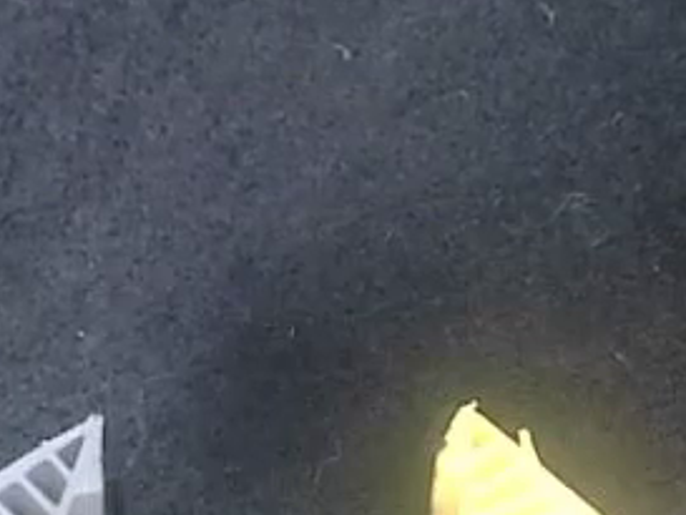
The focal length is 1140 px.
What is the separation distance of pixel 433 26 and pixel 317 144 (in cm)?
1.9

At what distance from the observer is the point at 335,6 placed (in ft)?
0.428

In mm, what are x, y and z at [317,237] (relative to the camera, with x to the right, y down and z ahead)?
(-3, -2, 139)

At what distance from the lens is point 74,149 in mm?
132

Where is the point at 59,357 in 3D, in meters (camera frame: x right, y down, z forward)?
(-0.036, 0.013, 0.140)

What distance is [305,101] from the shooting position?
0.438ft

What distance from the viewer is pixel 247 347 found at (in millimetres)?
143

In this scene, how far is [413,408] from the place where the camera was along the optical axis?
149 millimetres

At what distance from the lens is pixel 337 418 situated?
0.148m

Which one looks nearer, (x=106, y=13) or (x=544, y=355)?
(x=106, y=13)

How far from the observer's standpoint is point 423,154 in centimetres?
13.8

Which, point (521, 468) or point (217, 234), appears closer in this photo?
point (521, 468)

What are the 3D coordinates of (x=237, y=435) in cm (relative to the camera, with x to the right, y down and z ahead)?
(-1.4, 2.3, 14.7)

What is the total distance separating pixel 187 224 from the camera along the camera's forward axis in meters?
0.137

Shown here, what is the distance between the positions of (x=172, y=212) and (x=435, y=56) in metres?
0.036

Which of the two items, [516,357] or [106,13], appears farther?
[516,357]

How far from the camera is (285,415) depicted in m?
0.147

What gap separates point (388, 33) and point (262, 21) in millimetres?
14

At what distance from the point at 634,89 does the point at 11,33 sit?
0.072 metres

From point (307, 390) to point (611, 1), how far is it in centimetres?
5.9

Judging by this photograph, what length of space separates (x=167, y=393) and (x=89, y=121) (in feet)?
0.119
